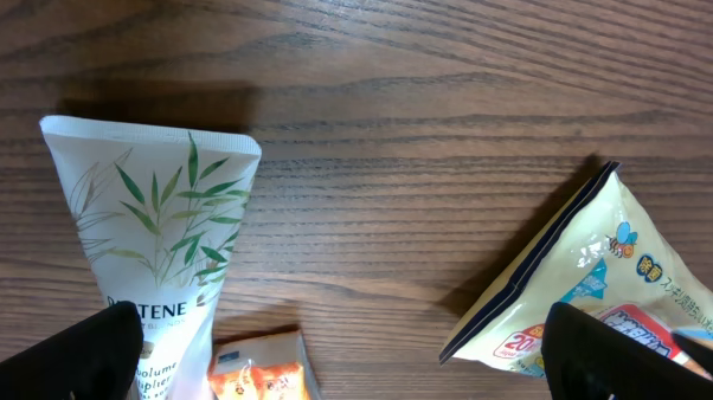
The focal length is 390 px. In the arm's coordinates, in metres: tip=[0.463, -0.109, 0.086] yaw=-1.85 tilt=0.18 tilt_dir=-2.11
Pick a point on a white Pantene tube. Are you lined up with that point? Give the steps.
White Pantene tube: at (156, 180)
Going straight down, the gripper lands at: (299, 166)
Offset right in the picture ≈ -0.054 m
Offset up in the picture ≈ 0.010 m (measured in the arm's xy plane; from this camera angle, the point appears below the landing spot)
Picture right, in the arm's axes = (cos(yaw), sin(yaw)) = (cos(-1.85), sin(-1.85)) = (-0.276, -0.961)
Picture up, in the arm's axes = (-sin(yaw), cos(yaw)) = (0.961, -0.276)
Move = offset right × picture right + offset up × picture up = -0.054 × (-0.276, -0.961) + 0.010 × (0.961, -0.276) = (0.025, 0.049) m
Goal = tip + move = (0.463, -0.109) + (0.025, 0.049) = (0.488, -0.060) m
Length of the move = √(0.025² + 0.049²) = 0.055 m
Lined up (within 0.02 m)? 0.055 ≥ 0.02, so no
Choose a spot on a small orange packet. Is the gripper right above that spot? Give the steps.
Small orange packet: at (258, 371)
Going straight down, the gripper lands at: (299, 166)
Offset right in the picture ≈ -0.027 m
Offset up in the picture ≈ -0.108 m
Picture right, in the arm's axes = (cos(yaw), sin(yaw)) = (cos(-1.85), sin(-1.85)) = (-0.276, -0.961)
Picture up, in the arm's axes = (-sin(yaw), cos(yaw)) = (0.961, -0.276)
Move = offset right × picture right + offset up × picture up = -0.027 × (-0.276, -0.961) + (-0.108) × (0.961, -0.276) = (-0.096, 0.056) m
Goal = tip + move = (0.463, -0.109) + (-0.096, 0.056) = (0.367, -0.053) m
Length of the move = √((-0.096)² + 0.056²) = 0.111 m
Lined up (within 0.02 m)? 0.111 ≥ 0.02, so no
